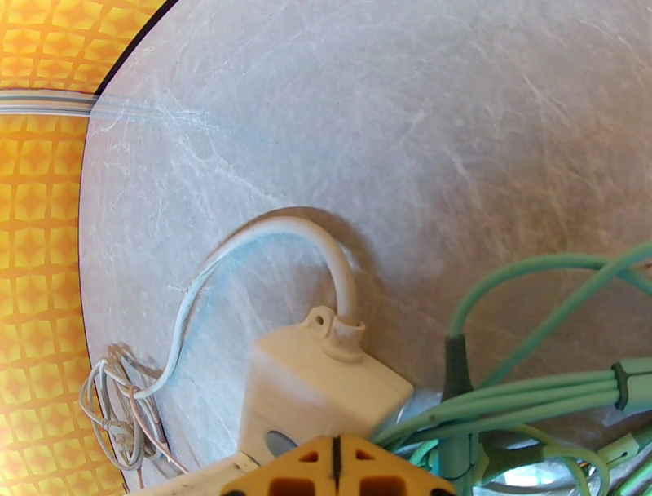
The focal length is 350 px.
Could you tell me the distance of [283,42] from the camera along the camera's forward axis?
0.144 meters

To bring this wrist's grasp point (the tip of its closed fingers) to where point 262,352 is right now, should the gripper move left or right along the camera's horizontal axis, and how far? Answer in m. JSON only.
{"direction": "left", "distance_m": 0.027}

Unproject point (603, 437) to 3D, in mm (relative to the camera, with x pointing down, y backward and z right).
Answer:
(59, -78, 91)

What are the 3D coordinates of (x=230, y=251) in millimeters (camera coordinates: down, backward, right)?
(-7, -165, -54)

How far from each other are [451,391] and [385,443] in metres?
0.024

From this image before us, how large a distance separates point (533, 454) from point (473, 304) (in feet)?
0.175

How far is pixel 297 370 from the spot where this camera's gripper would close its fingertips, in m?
0.026

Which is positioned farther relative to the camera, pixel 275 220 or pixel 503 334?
pixel 275 220

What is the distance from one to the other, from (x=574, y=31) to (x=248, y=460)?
0.209 meters

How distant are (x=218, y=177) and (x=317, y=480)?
0.158 metres

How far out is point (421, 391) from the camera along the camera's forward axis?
12.2cm

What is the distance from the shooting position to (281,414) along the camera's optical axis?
4.20 inches

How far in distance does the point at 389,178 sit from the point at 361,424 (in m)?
0.084

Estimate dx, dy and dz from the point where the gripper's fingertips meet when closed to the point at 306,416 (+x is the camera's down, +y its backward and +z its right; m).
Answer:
(-0.002, -0.011, -0.012)

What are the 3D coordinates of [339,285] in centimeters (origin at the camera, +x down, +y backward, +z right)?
(0.7, -11.9, 0.0)

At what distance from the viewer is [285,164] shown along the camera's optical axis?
14.8cm

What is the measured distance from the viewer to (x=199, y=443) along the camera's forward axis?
0.217 m

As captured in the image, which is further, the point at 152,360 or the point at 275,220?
the point at 152,360

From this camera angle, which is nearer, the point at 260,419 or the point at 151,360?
the point at 260,419

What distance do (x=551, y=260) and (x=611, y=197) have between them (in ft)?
0.105

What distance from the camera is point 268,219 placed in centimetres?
14.9

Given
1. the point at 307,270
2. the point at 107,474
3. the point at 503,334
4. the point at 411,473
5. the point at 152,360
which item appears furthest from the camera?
the point at 107,474

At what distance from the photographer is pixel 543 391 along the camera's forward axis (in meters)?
0.070

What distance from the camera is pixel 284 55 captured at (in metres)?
0.144

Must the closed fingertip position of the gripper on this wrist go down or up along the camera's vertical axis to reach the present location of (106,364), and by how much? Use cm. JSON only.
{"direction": "down", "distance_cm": 5.3}

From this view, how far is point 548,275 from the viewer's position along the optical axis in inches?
3.58

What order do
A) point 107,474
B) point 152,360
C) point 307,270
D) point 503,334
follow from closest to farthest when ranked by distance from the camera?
point 503,334, point 307,270, point 152,360, point 107,474
